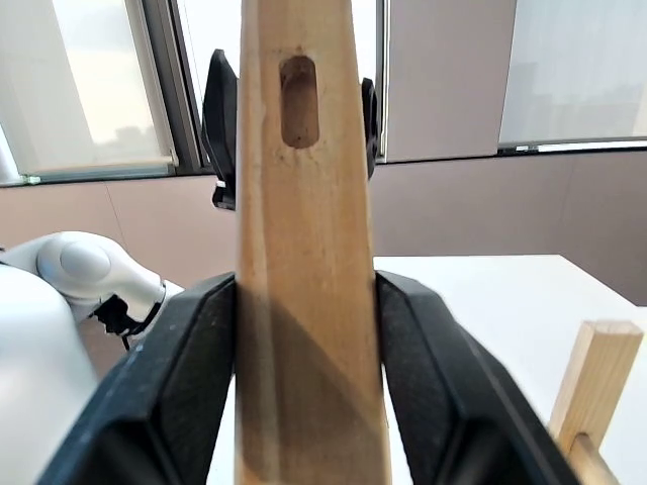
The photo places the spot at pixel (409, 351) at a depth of 6.8 centimetres.
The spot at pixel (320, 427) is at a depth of 8.2 centimetres.
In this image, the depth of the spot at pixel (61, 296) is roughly 26.9 centimetres.
